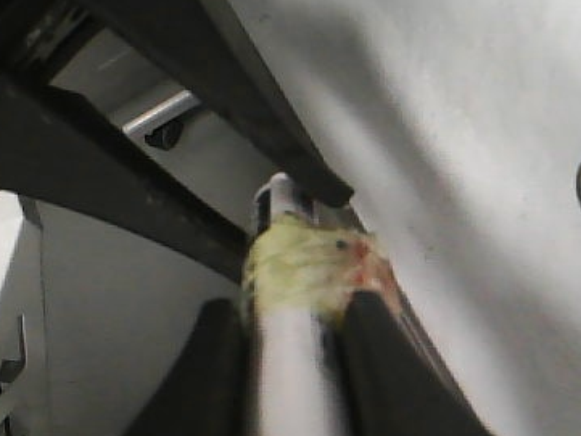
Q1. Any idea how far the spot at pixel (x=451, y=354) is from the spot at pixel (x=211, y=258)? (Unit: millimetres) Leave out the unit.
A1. 116

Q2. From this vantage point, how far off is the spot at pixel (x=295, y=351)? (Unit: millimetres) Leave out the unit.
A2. 101

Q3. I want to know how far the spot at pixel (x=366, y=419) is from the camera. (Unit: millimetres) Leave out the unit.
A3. 87

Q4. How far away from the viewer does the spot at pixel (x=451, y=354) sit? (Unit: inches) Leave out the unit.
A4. 10.5

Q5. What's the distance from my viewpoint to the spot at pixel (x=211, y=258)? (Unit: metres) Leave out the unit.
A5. 0.184

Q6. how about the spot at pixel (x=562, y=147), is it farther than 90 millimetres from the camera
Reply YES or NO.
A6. YES.

